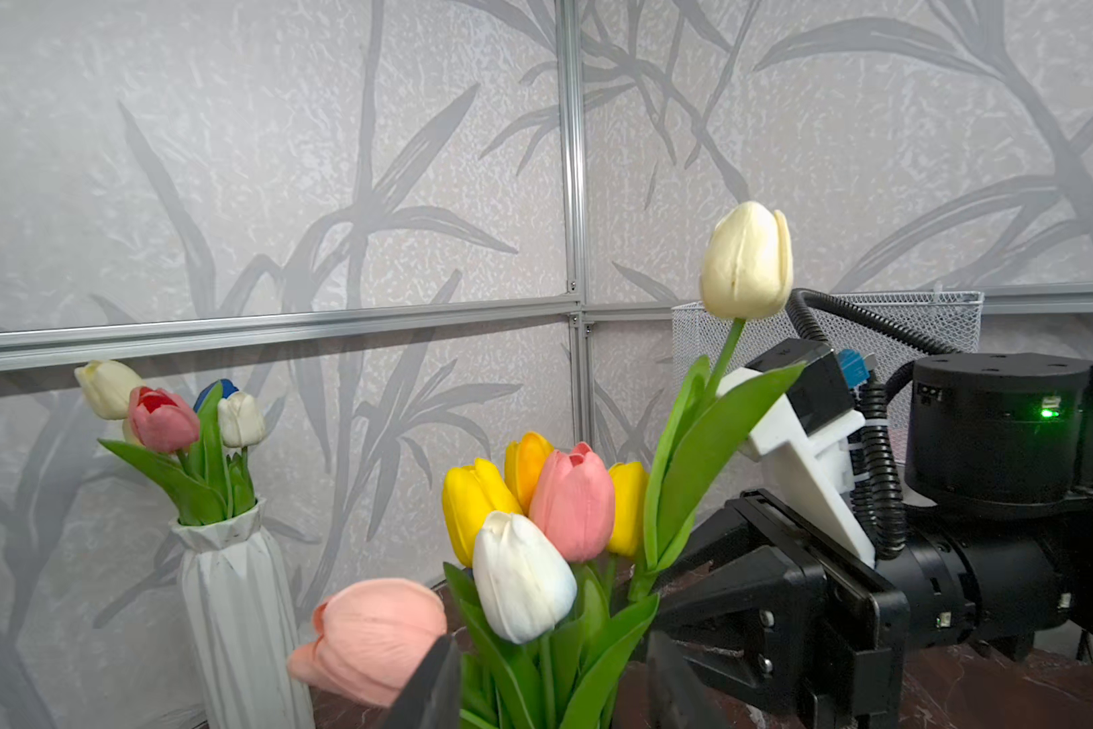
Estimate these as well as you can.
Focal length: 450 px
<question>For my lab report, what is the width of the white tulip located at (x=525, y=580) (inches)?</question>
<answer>My estimate is 1.3 inches.</answer>
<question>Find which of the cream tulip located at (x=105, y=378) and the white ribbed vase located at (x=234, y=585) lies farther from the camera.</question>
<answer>Farther: the white ribbed vase</answer>
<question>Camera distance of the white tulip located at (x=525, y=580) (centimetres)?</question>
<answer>I'd say 15.8 centimetres.</answer>
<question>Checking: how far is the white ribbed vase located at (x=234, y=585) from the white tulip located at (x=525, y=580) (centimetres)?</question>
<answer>~35.7 centimetres</answer>
